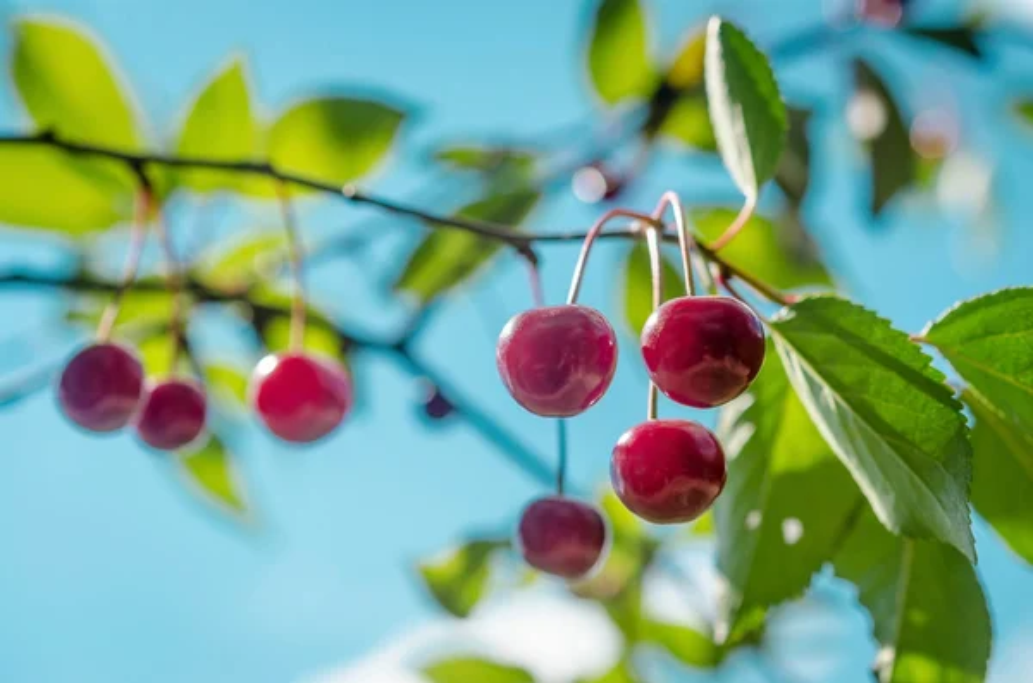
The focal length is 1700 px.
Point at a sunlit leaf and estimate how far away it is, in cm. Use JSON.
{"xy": [882, 413], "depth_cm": 25.8}
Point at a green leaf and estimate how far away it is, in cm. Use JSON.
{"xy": [777, 498], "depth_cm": 29.5}
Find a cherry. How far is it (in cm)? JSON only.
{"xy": [703, 350], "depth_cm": 25.6}
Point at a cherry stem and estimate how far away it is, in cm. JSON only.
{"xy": [655, 301], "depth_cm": 27.1}
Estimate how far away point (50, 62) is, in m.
0.418
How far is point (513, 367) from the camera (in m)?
0.270
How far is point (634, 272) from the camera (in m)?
0.425
